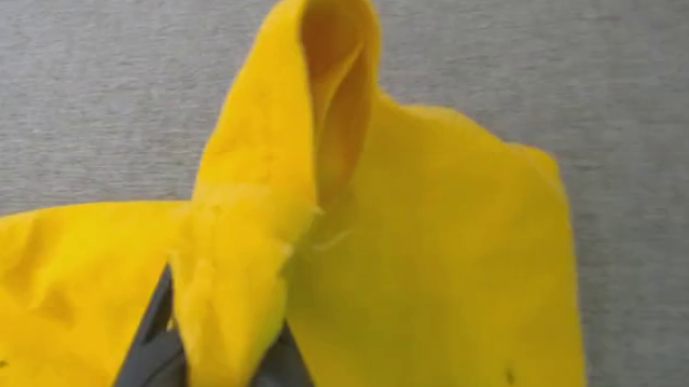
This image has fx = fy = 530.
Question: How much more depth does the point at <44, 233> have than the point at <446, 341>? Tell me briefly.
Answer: About 2.1 cm further away.

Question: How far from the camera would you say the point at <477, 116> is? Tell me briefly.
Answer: Somewhere near 16.6 cm.

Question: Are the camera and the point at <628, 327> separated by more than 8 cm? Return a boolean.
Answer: true

